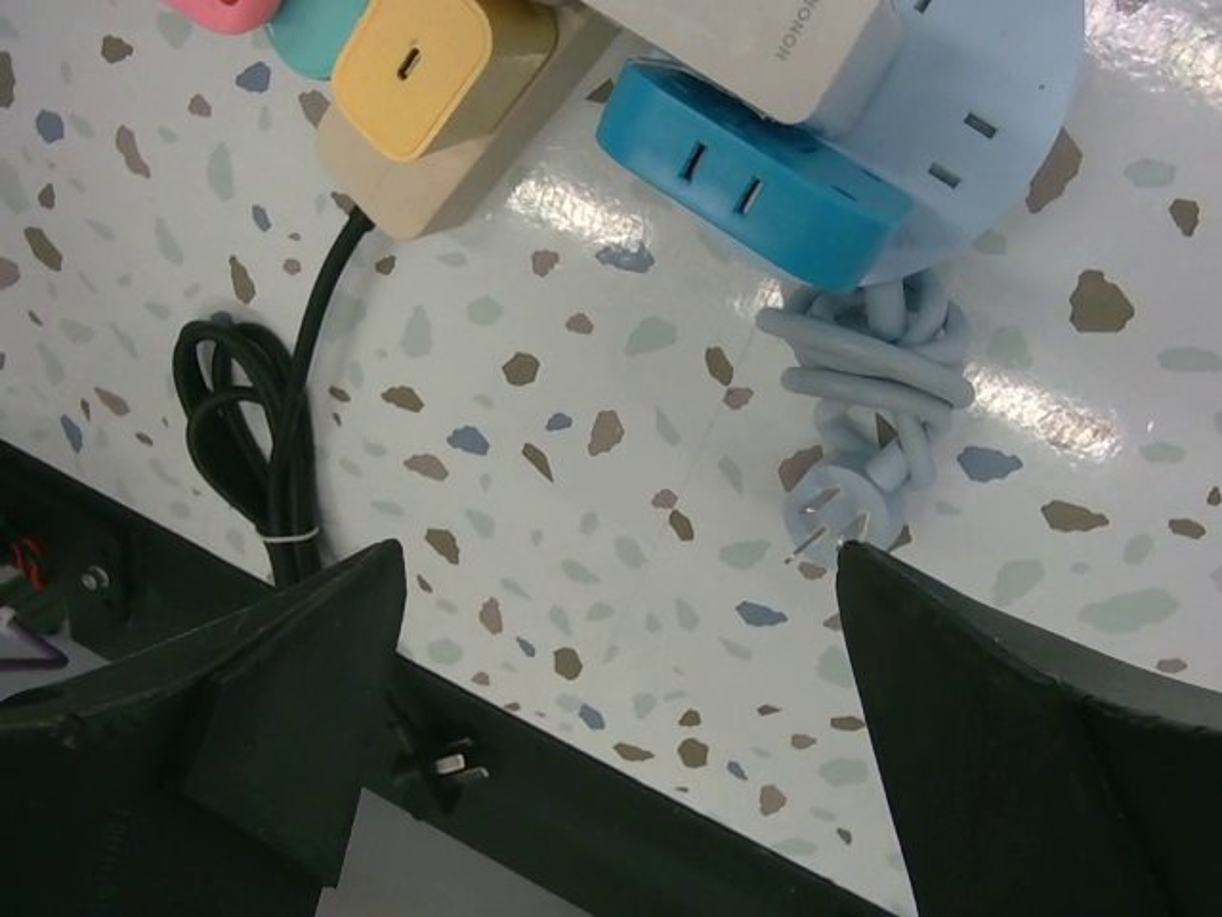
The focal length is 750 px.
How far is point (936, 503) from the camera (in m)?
0.25
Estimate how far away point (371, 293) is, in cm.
28.7
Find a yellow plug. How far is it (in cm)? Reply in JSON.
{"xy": [430, 71], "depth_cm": 16.7}
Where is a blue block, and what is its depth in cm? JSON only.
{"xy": [791, 199], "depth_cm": 13.8}
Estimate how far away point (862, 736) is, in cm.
30.7
